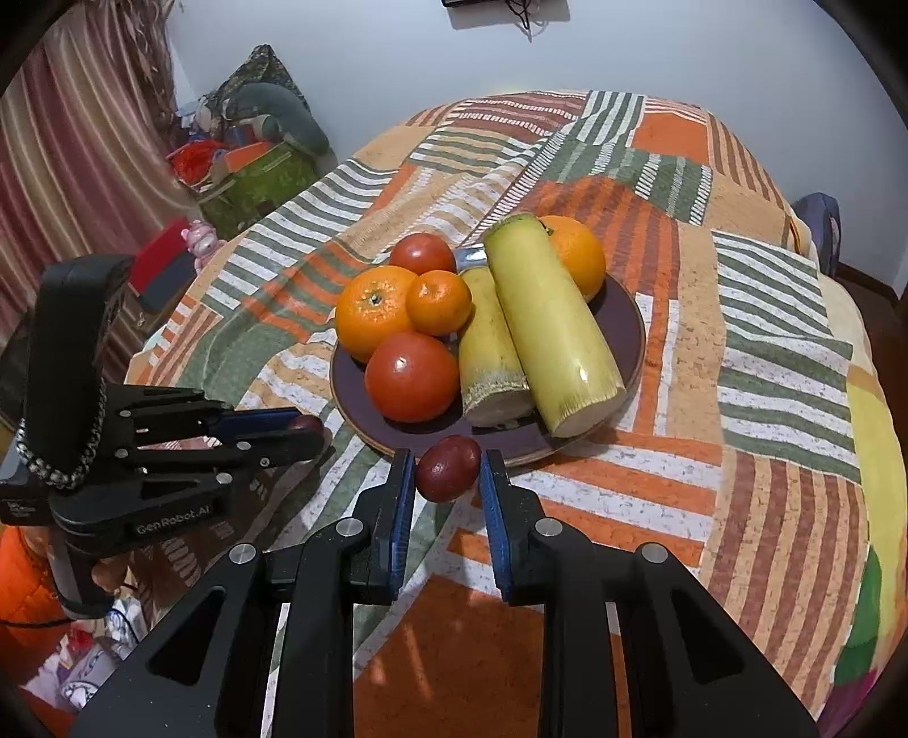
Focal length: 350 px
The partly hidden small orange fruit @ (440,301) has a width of three centimetres.
